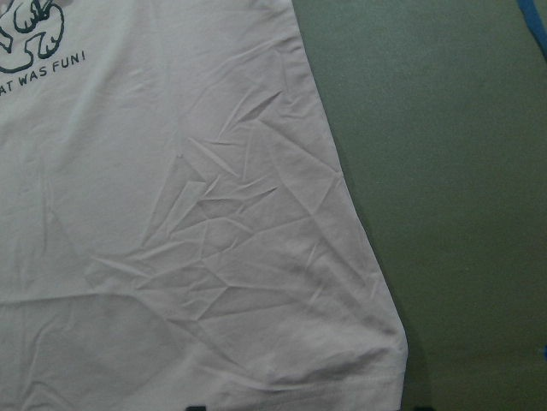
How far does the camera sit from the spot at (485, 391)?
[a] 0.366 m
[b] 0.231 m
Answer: [b]
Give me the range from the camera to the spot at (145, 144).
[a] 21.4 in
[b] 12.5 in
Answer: [b]
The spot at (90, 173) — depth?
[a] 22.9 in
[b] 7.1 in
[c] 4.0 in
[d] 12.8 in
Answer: [d]
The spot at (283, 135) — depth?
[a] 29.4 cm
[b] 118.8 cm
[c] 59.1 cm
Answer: [a]
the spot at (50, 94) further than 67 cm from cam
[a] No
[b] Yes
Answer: [a]
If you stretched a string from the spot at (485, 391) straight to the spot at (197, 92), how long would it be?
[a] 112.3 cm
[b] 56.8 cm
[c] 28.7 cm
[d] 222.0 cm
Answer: [c]
